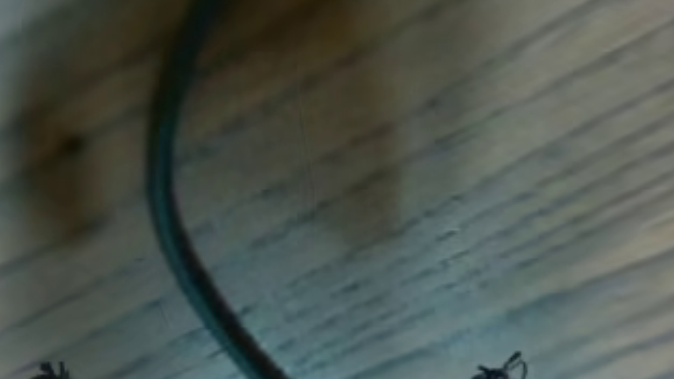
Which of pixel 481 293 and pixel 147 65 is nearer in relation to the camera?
pixel 147 65

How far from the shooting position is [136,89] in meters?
0.105

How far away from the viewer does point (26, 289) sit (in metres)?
0.115

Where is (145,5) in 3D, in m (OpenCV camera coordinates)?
(-0.028, -0.027, 0.101)

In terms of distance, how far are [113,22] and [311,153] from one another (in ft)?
0.120

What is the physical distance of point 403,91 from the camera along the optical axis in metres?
0.111

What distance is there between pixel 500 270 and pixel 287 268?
0.038m

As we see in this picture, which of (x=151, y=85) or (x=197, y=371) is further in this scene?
(x=197, y=371)

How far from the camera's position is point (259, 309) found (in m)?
0.122

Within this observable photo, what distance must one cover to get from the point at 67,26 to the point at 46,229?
0.034 m

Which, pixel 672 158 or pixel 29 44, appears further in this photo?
pixel 672 158

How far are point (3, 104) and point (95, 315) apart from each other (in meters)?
0.039

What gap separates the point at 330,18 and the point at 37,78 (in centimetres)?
4.5

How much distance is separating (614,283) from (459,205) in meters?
0.034

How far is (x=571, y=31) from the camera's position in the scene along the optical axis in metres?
0.111

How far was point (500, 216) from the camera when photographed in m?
0.121

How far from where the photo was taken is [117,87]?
10.5 centimetres

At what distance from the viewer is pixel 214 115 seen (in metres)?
0.108

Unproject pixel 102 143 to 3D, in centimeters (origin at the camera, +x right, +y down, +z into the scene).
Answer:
(-3.7, -0.7, 10.8)

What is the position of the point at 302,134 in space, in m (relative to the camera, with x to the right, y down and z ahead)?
(-0.006, -0.009, 0.111)

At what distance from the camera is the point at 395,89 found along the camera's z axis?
11.0 centimetres
